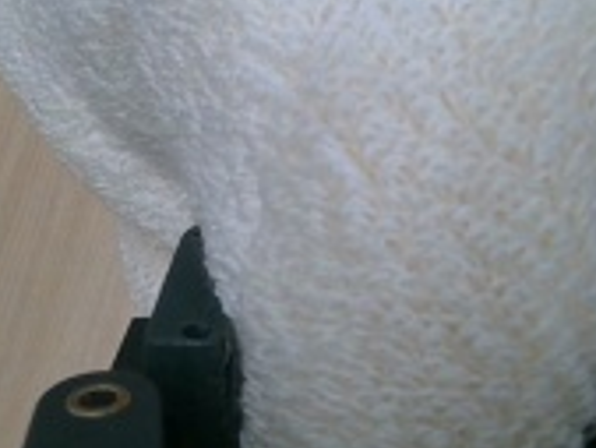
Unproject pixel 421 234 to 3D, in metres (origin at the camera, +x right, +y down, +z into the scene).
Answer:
(0.011, 0.001, 0.071)

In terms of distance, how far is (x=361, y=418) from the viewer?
0.241ft

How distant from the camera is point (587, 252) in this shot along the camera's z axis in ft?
0.236

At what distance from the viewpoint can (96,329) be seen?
0.312m

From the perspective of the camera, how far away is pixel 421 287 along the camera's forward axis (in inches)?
2.80

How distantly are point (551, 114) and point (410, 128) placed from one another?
0.013m

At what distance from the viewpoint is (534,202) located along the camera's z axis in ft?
0.230

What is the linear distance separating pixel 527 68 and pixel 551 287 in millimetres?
20

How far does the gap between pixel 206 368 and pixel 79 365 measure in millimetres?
250

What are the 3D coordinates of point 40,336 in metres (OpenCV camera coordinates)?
(-0.106, 0.047, 0.313)

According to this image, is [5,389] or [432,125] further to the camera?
[5,389]

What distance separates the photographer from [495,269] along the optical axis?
0.232ft

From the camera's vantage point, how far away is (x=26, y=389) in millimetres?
309

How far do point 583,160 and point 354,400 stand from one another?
31mm

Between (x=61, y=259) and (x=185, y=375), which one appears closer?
(x=185, y=375)

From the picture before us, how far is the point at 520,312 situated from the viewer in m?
0.072

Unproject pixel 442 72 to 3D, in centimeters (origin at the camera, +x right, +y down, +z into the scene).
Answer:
(1.3, -1.4, 7.0)

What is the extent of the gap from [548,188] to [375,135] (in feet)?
0.054

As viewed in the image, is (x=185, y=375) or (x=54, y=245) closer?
(x=185, y=375)

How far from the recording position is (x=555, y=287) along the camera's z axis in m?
0.072
